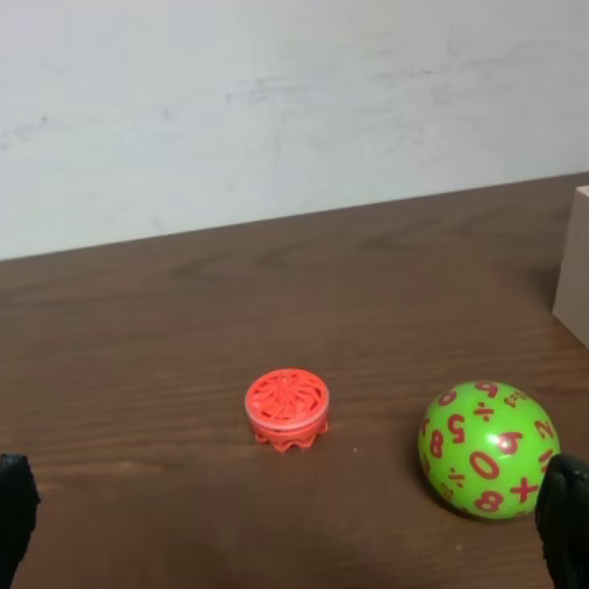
The left/right displacement of the orange disc at [285, 400] relative to the tool tip is 5 millimetres right.
The left/right displacement of the ball at [490, 442] relative to the tool tip is 95 millimetres right.
The camera is separated from the ball at [490, 442] by 235 millimetres.
